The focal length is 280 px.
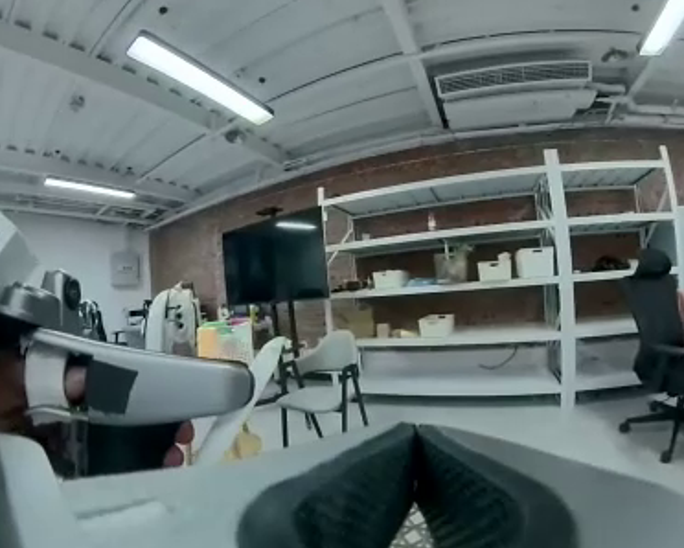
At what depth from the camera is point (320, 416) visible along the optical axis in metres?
2.274

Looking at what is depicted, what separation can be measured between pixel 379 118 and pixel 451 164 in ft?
3.156

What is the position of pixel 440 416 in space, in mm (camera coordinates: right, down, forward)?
(717, 1113, 1894)

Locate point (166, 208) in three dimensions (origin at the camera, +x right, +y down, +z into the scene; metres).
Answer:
(-3.162, -1.151, 4.792)

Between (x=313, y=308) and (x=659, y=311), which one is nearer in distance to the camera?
(x=659, y=311)

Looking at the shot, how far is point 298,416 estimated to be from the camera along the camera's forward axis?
2296 millimetres

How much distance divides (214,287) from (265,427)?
269.0 centimetres

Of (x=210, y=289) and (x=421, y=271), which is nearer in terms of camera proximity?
(x=421, y=271)

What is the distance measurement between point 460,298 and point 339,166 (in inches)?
82.54

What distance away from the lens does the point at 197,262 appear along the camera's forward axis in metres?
4.542

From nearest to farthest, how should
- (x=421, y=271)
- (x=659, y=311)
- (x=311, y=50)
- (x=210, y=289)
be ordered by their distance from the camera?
(x=659, y=311)
(x=311, y=50)
(x=421, y=271)
(x=210, y=289)

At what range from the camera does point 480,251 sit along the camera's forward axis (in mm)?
2421

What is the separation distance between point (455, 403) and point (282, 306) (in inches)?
94.20

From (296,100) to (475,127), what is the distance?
1.778 meters

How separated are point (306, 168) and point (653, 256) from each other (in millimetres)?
3535

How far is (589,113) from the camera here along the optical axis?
180.0 cm

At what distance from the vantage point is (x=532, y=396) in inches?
72.50

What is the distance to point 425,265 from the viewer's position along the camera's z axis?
2.721m

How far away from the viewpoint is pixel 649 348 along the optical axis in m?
0.844

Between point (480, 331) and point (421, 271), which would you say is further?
point (421, 271)

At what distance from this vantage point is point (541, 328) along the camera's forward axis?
1.857 meters

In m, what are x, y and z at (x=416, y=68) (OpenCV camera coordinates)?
(0.492, -1.611, 1.850)

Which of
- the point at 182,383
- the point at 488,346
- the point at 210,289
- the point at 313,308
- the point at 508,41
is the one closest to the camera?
the point at 182,383
